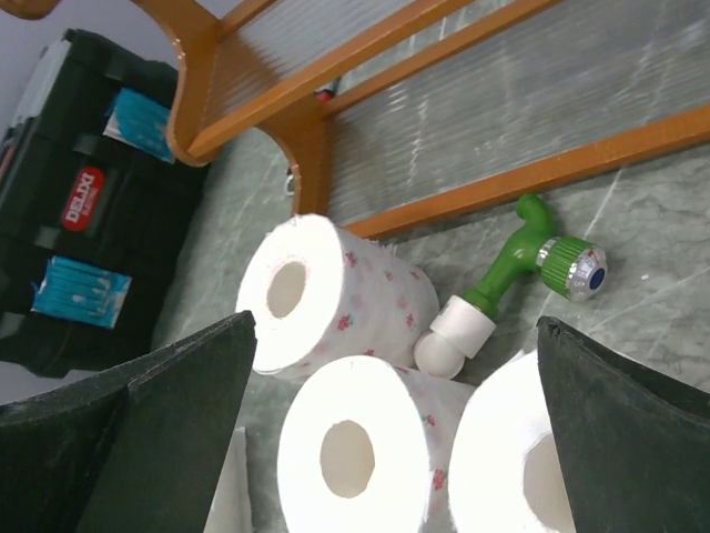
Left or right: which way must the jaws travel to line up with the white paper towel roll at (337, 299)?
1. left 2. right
1
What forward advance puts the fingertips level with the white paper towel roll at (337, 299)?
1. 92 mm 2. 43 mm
1
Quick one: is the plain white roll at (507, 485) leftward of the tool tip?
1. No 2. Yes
1
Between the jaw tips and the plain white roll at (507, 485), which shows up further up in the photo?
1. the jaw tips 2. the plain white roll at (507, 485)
1
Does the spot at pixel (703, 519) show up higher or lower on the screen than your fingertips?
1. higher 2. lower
2
